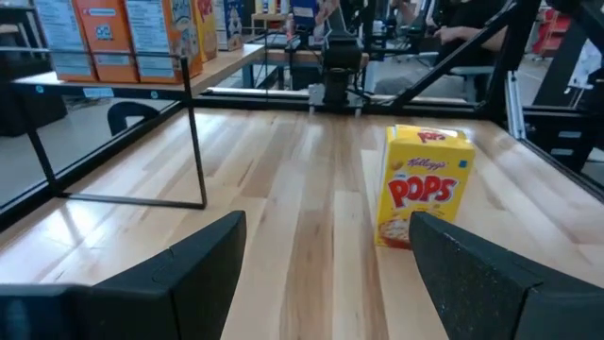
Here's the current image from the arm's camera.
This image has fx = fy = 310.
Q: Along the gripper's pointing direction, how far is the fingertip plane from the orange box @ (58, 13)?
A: Roughly 23.4 centimeters.
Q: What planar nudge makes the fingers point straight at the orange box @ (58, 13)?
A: Left: 25.2 centimeters / up: 10.1 centimeters.
